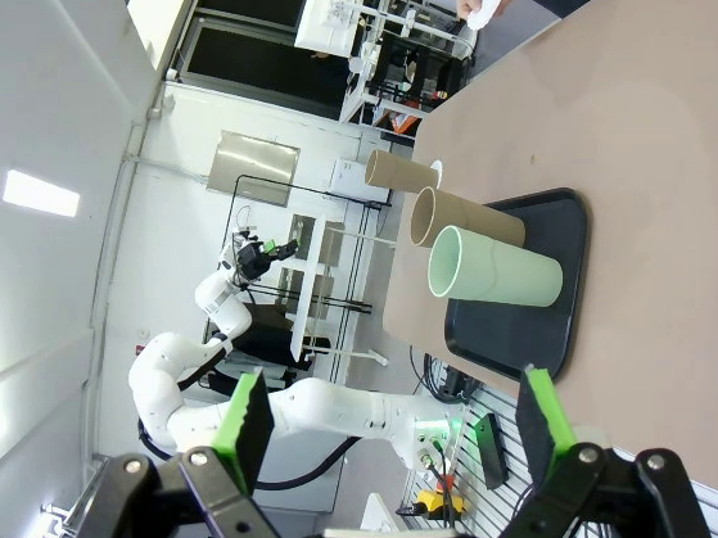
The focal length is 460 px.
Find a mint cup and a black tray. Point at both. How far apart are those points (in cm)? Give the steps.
Mint cup: at (473, 267), depth ~ 51.0 cm
Black tray: at (504, 338), depth ~ 66.6 cm
Difference in the image plane ~ 14.3 cm
Depth difference = 66.6 - 51.0 = 15.6 cm
Straight-line distance = sqrt(difference in the image plane**2 + depth difference**2) = sqrt(14.3**2 + 15.6**2) = 21.2 cm
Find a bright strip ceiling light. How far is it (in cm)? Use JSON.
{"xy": [25, 190], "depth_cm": 215.9}
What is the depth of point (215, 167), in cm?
426.6
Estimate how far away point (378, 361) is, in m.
3.703
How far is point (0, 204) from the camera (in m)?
1.894
